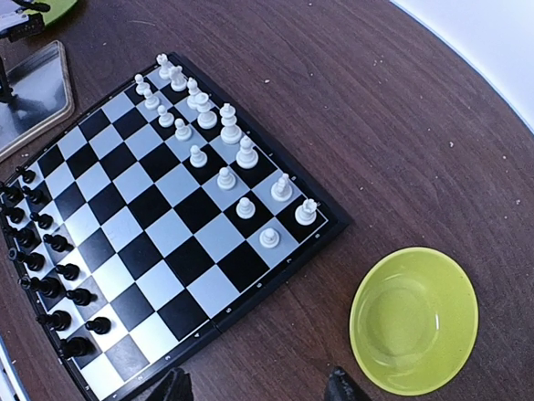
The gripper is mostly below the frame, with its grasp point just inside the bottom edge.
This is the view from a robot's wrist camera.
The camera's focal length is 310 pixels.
Q: How much space is there between your fingertips and the green bowl at column 413, row 317? Tell me briefly.
A: Distance is 20.2 centimetres.
Q: If I'm looking through this camera, how far away is the board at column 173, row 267? Tell me briefly.
A: The depth is 25.1 centimetres.
Q: How much lateral travel brings the tool tip in line with the board? Tell me briefly.
A: 6.8 centimetres left, roughly.
Q: What's the straight-line gap from fingertip to the black pawn at column 99, row 324? Tell me briefly.
A: 19.4 centimetres away.
